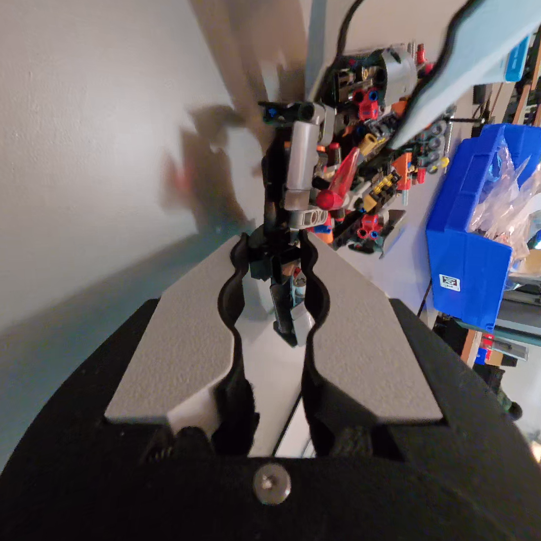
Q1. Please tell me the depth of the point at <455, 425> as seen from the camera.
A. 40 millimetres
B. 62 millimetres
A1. B.

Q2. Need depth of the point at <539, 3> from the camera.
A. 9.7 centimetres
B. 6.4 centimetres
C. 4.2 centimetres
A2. A.

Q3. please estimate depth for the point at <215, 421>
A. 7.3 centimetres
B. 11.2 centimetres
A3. A.

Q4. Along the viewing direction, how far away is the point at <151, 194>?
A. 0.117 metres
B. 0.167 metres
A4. A.

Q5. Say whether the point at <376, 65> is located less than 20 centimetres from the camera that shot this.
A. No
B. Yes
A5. B.

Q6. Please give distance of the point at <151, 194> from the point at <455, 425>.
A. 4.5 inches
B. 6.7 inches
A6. A.

